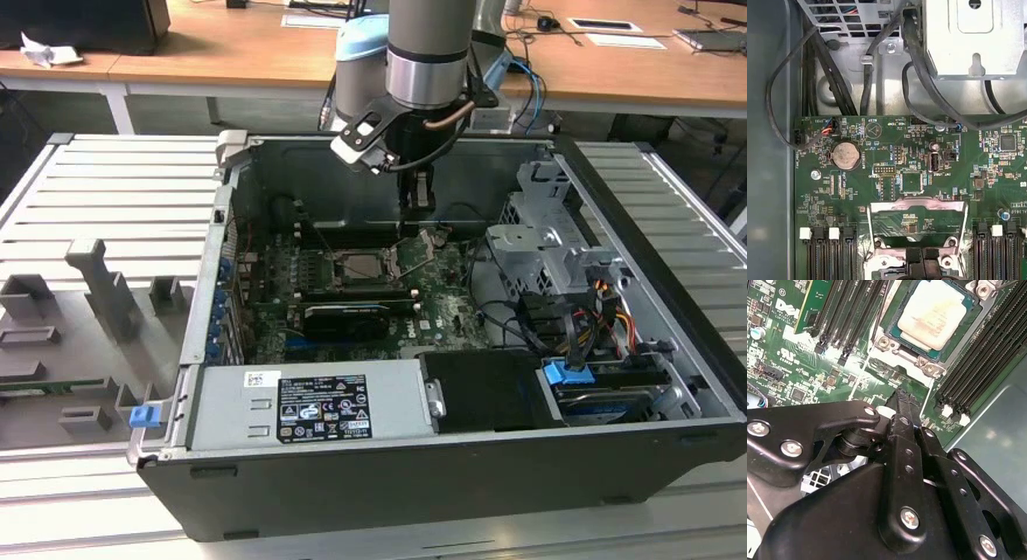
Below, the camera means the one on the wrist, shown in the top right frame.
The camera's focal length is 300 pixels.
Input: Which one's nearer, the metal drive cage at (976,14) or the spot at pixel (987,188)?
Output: Closer: the metal drive cage at (976,14)
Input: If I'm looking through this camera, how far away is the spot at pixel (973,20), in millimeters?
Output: Depth: 145mm.
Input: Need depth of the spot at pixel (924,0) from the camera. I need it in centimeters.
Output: Somewhere near 15.0cm.
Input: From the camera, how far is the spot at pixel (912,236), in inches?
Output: The camera is 8.7in from the spot at pixel (912,236).
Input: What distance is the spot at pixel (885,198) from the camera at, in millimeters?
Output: The camera is 224mm from the spot at pixel (885,198).
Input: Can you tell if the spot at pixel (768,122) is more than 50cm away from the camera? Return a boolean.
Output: False
